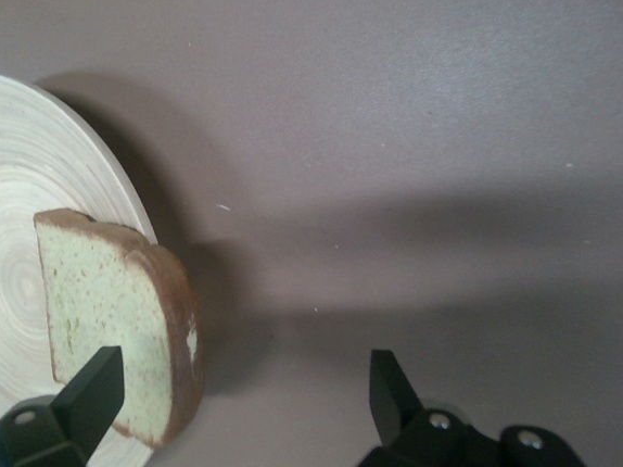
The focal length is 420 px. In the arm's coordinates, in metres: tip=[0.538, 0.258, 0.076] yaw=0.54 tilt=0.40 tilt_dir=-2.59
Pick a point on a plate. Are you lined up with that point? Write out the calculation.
Plate: at (13, 154)
Going straight down, the gripper lands at: (312, 298)
Offset right in the image ≈ -0.208 m
Offset up in the image ≈ 0.083 m
Image right, in the arm's axes = (cos(yaw), sin(yaw)) = (cos(0.54), sin(0.54)) = (0.858, 0.514)
Image up, in the arm's axes = (-sin(yaw), cos(yaw)) = (-0.514, 0.858)
Move = offset right * image right + offset up * image up = -0.208 * (0.858, 0.514) + 0.083 * (-0.514, 0.858) = (-0.221, -0.036) m
Goal = tip + move = (0.538, 0.258) + (-0.221, -0.036) = (0.317, 0.222) m
Distance to move = sqrt((-0.221)^2 + (-0.036)^2) = 0.224 m
Lined up (within 0.02 m)? 0.224 >= 0.02, so no
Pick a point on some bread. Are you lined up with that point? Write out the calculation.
Bread: at (117, 288)
Going straight down, the gripper lands at: (312, 298)
Offset right in the image ≈ -0.087 m
Offset up in the image ≈ 0.012 m
Image right, in the arm's axes = (cos(yaw), sin(yaw)) = (cos(0.54), sin(0.54)) = (0.858, 0.514)
Image up, in the arm's axes = (-sin(yaw), cos(yaw)) = (-0.514, 0.858)
Move = offset right * image right + offset up * image up = -0.087 * (0.858, 0.514) + 0.012 * (-0.514, 0.858) = (-0.081, -0.034) m
Goal = tip + move = (0.538, 0.258) + (-0.081, -0.034) = (0.457, 0.224) m
Distance to move = sqrt((-0.081)^2 + (-0.034)^2) = 0.088 m
Lined up (within 0.02 m)? 0.088 >= 0.02, so no
